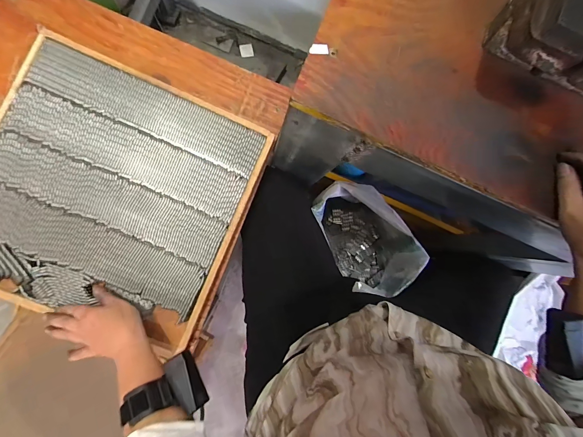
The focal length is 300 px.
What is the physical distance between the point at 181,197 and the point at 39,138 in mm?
229

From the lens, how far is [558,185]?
13.57 inches

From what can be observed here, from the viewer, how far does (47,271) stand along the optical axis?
45.3cm

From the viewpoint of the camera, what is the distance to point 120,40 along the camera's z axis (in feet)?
1.668

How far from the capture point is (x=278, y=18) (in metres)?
0.941

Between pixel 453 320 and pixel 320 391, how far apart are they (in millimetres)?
520

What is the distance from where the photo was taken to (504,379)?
10.89 inches

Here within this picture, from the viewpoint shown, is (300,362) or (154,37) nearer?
(300,362)

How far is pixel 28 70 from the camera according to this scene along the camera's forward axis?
18.27 inches

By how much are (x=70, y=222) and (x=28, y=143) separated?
136mm

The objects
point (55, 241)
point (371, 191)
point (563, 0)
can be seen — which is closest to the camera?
point (563, 0)

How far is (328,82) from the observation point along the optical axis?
0.316 m

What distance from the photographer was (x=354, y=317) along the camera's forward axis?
0.379 m

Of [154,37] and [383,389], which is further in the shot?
[154,37]

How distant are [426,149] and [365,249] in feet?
1.800

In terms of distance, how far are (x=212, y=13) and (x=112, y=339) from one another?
1.103 m

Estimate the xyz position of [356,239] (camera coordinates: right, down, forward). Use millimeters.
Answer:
(183, 60, 847)

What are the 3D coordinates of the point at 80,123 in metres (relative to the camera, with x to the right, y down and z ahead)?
(-0.331, -0.150, 0.471)

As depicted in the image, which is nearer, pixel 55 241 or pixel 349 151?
pixel 349 151

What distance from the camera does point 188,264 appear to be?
480mm

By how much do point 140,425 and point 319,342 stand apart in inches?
8.99

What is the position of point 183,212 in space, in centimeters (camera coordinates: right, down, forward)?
(-17.5, -0.9, 48.6)

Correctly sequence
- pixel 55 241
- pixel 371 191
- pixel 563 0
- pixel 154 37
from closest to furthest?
pixel 563 0, pixel 55 241, pixel 154 37, pixel 371 191
